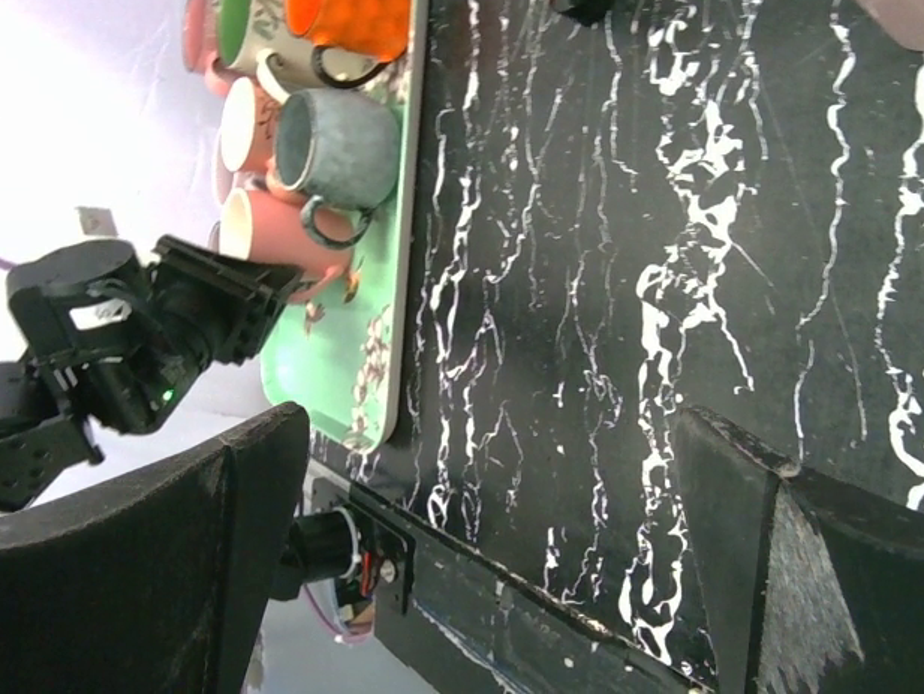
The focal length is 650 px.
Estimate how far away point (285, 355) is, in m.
0.76
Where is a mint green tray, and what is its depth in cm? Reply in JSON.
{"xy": [328, 357], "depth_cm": 66.8}
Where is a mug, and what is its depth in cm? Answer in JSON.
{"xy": [337, 135], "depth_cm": 49.4}
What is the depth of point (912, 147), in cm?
26.0
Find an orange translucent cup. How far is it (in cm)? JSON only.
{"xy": [346, 11], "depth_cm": 49.8}
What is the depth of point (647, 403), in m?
0.36
